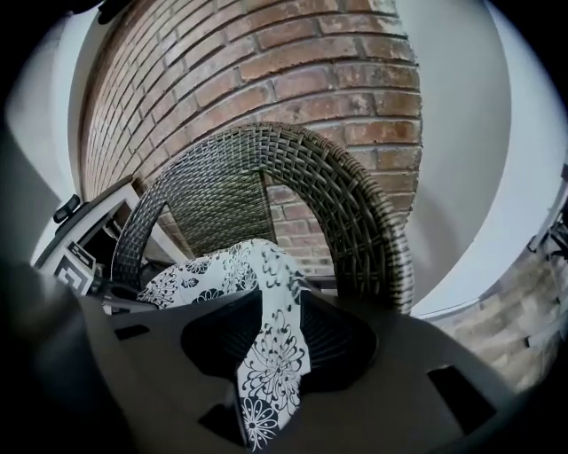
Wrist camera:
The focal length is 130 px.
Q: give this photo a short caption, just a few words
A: wicker chair by a brick wall
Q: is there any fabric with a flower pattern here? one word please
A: yes
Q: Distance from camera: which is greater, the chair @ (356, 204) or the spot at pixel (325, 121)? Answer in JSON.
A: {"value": "spot at pixel (325, 121)"}
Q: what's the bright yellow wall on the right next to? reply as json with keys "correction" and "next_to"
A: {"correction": "the wall on the right is pale grey or white, not bright yellow", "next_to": "a section of exposed brick"}
